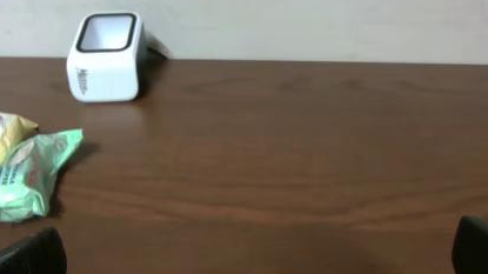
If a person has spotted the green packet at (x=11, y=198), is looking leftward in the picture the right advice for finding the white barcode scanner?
no

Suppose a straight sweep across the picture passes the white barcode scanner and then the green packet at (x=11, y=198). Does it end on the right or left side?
left

